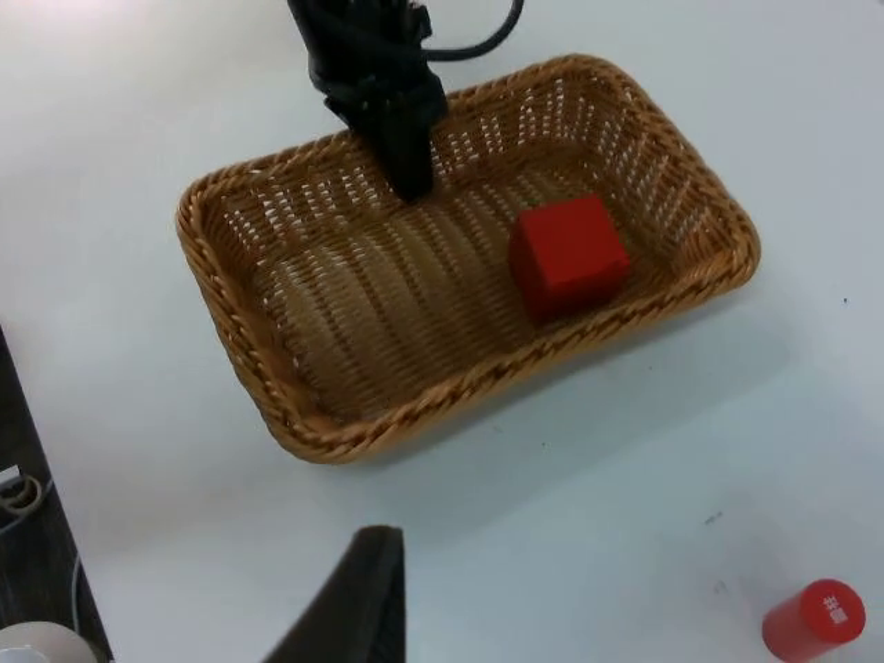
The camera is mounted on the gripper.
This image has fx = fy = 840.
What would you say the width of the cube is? About 7.2 cm
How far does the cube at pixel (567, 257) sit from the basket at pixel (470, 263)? About 8.3 cm
